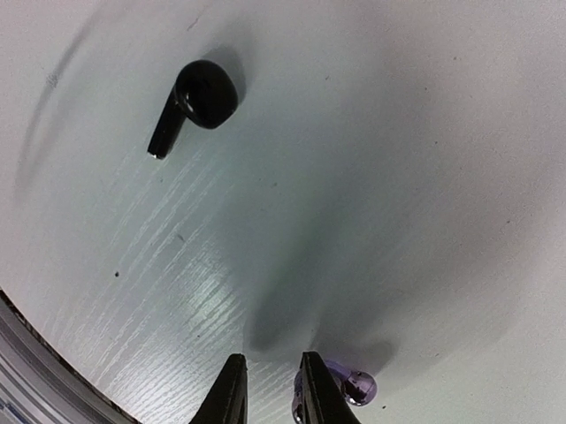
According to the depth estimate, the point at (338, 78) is 76 millimetres from the camera.
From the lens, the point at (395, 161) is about 80 millimetres away.
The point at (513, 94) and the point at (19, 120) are 177 millimetres apart.
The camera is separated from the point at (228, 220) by 88 millimetres.
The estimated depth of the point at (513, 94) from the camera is 70 millimetres.
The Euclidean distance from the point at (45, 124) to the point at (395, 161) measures 120 millimetres.
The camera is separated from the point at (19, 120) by 87 millimetres.
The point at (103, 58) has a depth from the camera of 80 millimetres.
